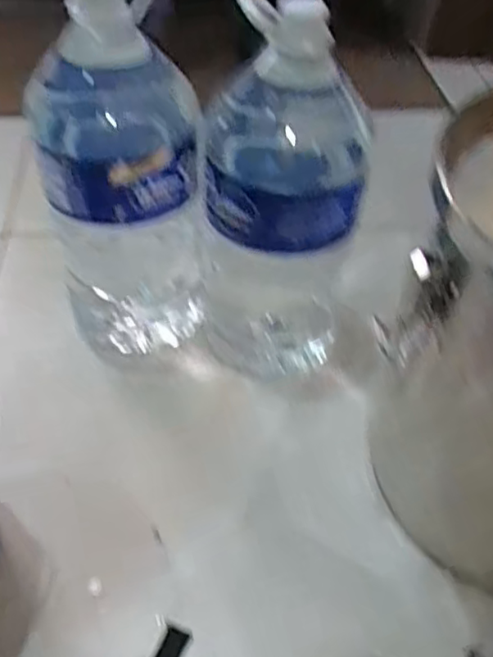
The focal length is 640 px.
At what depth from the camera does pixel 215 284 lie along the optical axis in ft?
2.59

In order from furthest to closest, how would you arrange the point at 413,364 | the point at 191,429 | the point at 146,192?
the point at 191,429, the point at 146,192, the point at 413,364

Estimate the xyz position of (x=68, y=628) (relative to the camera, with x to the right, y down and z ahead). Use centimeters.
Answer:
(-16.2, 27.3, 56.6)

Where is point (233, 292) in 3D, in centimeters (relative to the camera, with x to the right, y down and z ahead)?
(-1.6, -4.4, 79.3)

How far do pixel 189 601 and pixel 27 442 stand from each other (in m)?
0.25

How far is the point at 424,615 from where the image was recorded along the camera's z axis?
1.913 ft

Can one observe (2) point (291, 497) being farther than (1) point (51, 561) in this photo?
Yes

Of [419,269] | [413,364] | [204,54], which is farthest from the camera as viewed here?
[204,54]

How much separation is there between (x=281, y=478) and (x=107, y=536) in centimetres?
19.1

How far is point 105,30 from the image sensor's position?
630 millimetres

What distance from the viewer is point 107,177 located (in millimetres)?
623

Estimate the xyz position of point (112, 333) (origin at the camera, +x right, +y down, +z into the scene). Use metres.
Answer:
(-0.167, 0.006, 0.801)

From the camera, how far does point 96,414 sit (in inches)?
28.94

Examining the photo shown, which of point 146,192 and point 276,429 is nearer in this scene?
point 146,192

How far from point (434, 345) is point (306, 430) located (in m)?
0.23

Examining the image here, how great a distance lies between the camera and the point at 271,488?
2.216ft

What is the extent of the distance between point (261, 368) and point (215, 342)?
6.6cm

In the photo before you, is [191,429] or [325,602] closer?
[325,602]

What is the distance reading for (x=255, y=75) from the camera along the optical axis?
0.62 metres

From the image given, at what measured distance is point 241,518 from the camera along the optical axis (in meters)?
0.65

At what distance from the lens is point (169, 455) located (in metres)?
0.69

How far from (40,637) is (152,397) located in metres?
0.28

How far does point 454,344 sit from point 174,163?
32.4 centimetres
